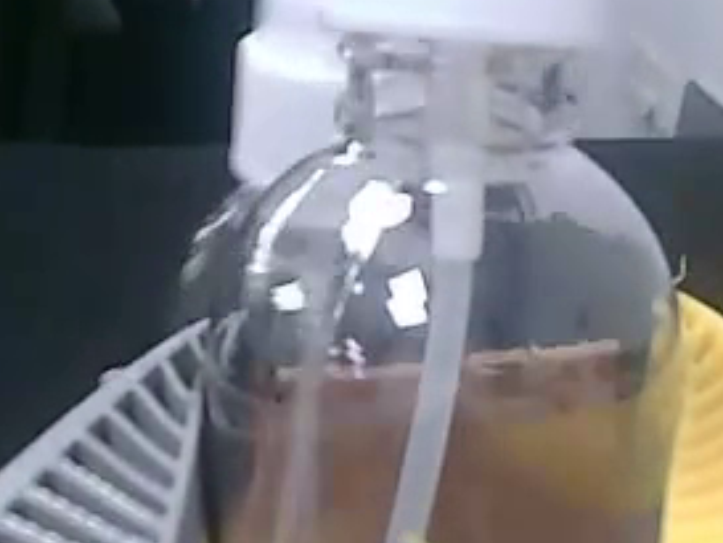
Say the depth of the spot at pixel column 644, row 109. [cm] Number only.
161.5
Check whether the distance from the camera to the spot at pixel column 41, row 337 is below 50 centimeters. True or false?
True.
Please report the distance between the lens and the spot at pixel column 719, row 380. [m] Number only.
0.109
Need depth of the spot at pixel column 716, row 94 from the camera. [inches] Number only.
54.6
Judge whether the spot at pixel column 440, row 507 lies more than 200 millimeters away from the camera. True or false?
False.
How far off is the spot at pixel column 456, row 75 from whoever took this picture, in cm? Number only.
9.6
